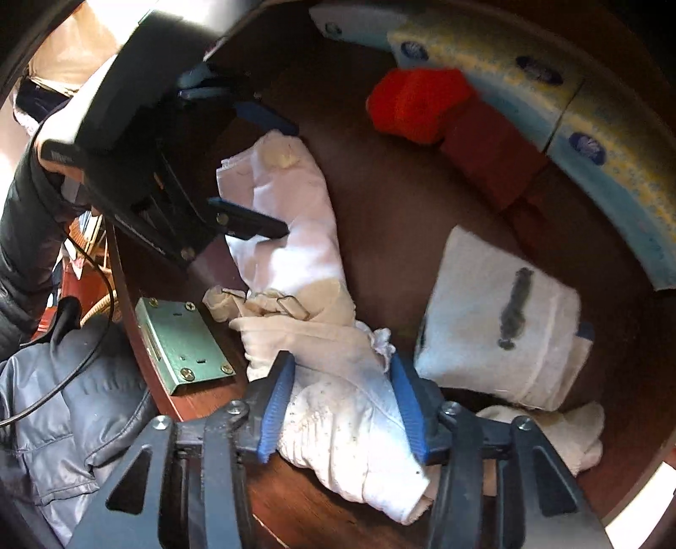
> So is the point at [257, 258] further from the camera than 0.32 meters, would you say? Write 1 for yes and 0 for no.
0
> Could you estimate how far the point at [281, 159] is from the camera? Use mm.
163 millimeters
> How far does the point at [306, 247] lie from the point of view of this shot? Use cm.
15.2 centimeters
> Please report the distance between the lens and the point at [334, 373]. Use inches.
4.6 inches
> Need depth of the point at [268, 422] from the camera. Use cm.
8.1 centimeters
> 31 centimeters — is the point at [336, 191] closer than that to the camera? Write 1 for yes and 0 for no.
1
